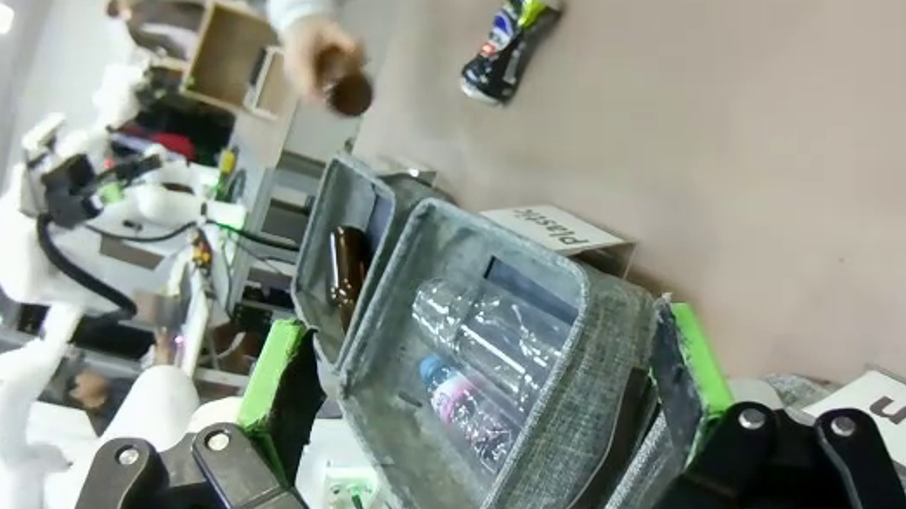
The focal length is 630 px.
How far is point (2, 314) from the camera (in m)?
4.222
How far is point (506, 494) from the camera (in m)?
0.354
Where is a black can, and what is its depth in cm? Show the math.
Position in the image: (508, 40)
Opposite edges: (488, 31), (531, 55)
Span in the image = sqrt((531 - 488)**2 + (55 - 31)**2) = 49 px
Actual span ~ 5.1 cm
Distance = focal length * actual span / span in the image = 630 * 5.1 / 49 = 65.6 cm
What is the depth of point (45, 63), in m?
4.536
